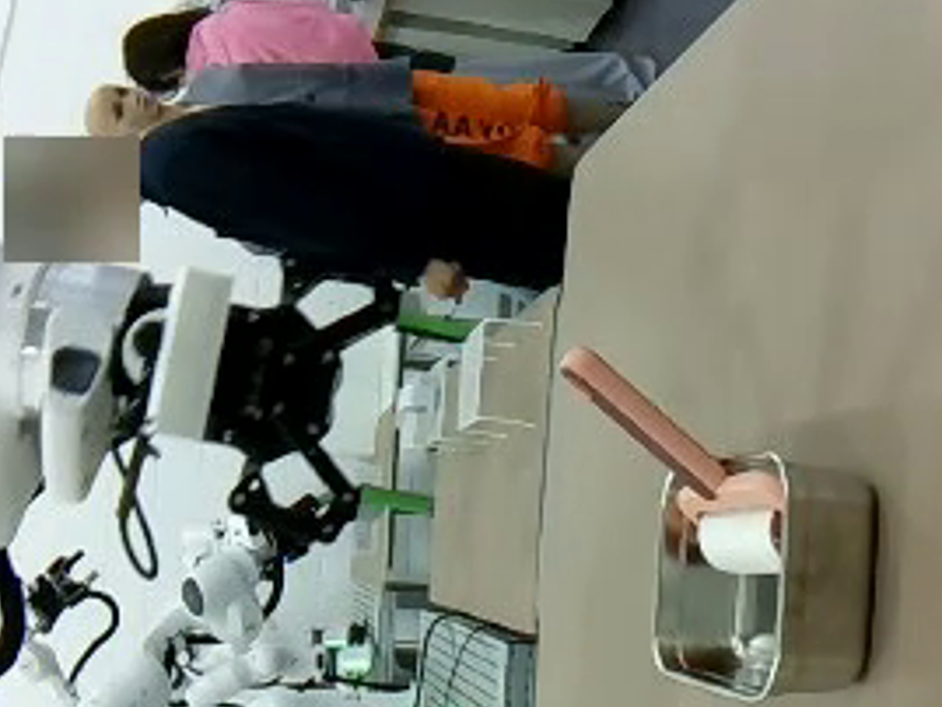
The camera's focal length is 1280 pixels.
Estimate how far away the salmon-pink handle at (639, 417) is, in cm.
68.7
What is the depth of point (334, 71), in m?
3.409
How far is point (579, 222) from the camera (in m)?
1.261
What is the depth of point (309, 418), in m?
0.627
